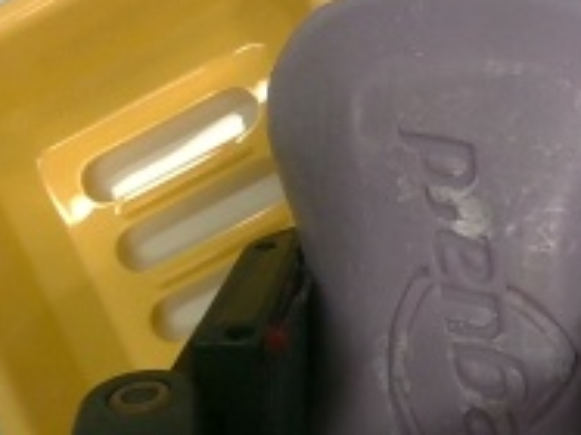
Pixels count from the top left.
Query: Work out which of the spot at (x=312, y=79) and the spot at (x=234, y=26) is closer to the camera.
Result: spot at (x=312, y=79)
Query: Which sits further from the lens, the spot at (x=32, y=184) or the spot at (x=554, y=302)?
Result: spot at (x=32, y=184)
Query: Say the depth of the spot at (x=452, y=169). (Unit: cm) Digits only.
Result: 7
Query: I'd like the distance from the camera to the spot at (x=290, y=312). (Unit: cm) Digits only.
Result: 7
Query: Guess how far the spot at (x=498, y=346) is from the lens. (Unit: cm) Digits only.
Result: 7
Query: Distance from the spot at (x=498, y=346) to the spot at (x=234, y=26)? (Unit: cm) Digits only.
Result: 10
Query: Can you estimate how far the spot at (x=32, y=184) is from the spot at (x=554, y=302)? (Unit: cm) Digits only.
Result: 12
